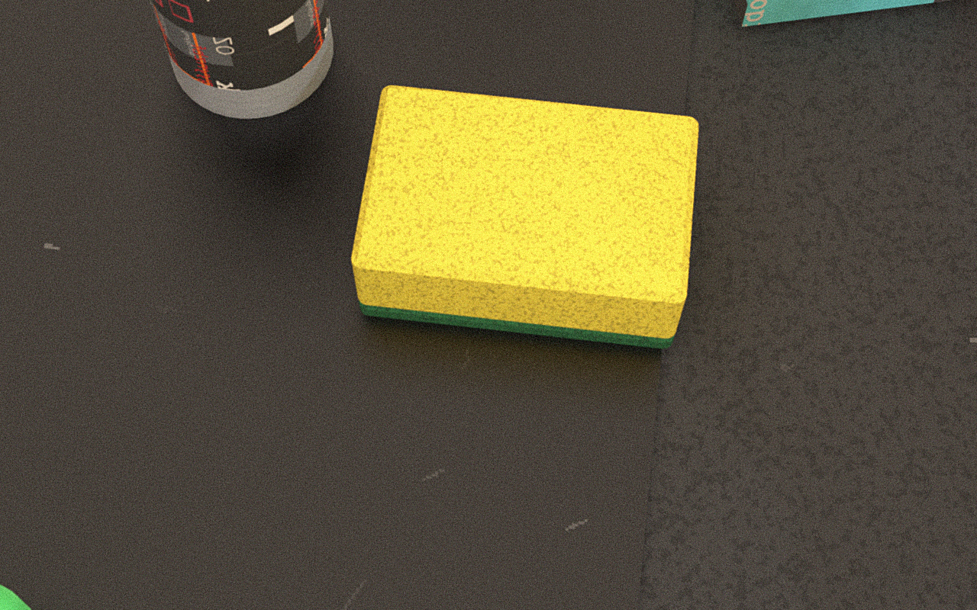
How far is the sponge located at (527, 216) located from the spot at (730, 17)? Answer in cm.

11.5 centimetres.

How far is the spot at (663, 152) located from the spot at (53, 471)? Answer in cm.

18.2 centimetres.

How far is the spot at (828, 78) located from the spot at (374, 483)? Answer in cm.

18.4 centimetres.

How far is the spot at (665, 258) located from the spot at (255, 333)? Answer in cm.

11.4 centimetres.

